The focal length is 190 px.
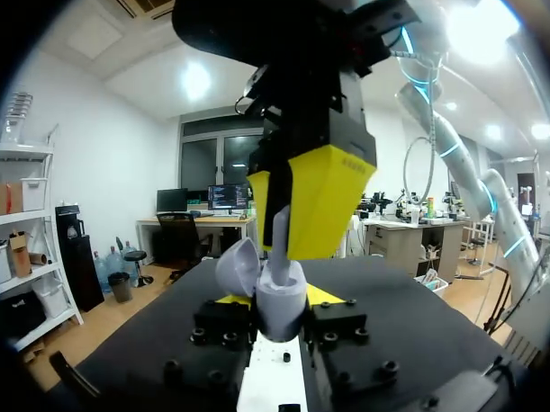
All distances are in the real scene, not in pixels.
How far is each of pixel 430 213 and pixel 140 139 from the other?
3768 millimetres

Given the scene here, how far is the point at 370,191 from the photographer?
250.8 cm

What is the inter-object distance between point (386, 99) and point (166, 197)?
367.1 cm

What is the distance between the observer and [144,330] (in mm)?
228

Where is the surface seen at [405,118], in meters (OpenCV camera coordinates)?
(2.097, -1.456, 2.294)

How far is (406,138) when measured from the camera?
237.7 centimetres

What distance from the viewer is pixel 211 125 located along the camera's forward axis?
9.902 ft

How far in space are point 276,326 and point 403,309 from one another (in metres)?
0.362

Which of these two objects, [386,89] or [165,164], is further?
[165,164]

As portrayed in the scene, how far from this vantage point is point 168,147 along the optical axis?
2.906 metres

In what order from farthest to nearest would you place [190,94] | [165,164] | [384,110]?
[165,164] → [384,110] → [190,94]

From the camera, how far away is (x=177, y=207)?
2.532 m

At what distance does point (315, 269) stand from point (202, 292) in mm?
343

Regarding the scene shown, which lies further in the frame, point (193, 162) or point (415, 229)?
point (193, 162)

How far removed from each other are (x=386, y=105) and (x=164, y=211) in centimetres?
388.4

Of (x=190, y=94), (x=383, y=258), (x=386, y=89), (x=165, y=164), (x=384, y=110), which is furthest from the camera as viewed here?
(x=165, y=164)

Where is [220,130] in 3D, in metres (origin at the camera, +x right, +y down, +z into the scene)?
(-0.953, -1.308, 3.014)

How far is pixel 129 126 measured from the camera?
6.375ft

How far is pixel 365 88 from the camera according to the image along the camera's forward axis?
204.6cm

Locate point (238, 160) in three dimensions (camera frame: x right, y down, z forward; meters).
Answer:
(-0.595, -0.753, 3.036)

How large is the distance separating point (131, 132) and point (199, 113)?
1.289 metres

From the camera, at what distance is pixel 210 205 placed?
2.497m

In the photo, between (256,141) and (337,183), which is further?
(256,141)
